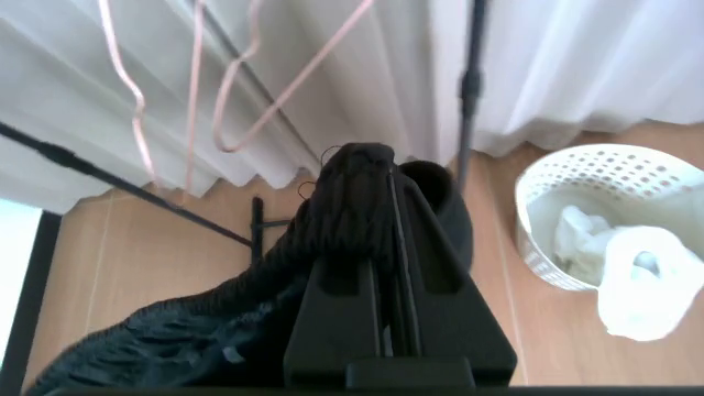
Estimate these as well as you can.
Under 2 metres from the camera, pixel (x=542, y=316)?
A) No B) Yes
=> B
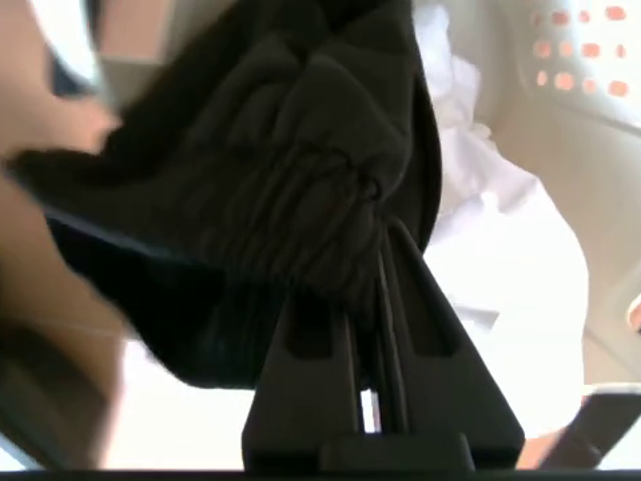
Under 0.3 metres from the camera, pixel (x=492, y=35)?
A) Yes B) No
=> B
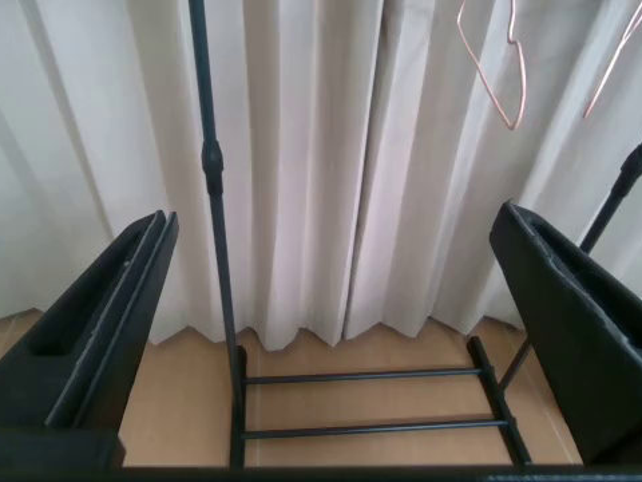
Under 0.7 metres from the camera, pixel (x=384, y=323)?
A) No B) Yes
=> A
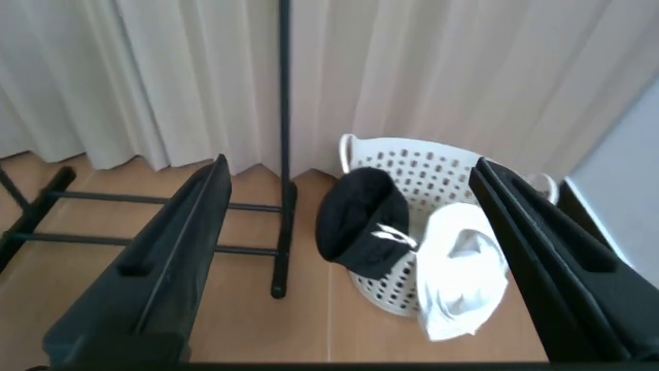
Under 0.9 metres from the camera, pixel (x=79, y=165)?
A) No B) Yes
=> A
